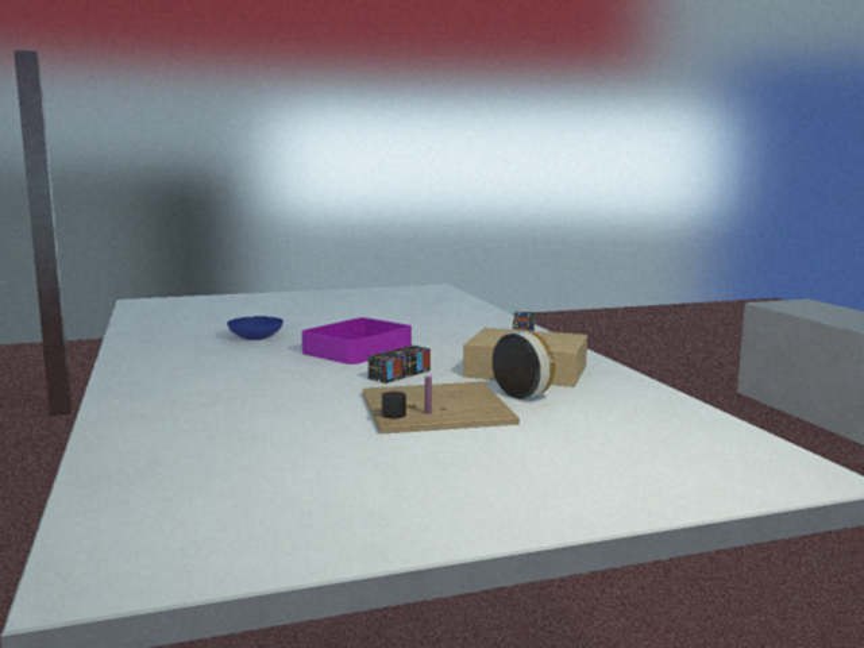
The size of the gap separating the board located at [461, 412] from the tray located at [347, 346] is 15 cm.
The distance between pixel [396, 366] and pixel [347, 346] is 12 cm.
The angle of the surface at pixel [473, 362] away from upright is 0°.
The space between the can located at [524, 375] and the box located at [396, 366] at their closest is 13 cm.
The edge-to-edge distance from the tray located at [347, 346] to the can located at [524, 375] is 23 cm.
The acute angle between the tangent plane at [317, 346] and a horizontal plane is 90°.
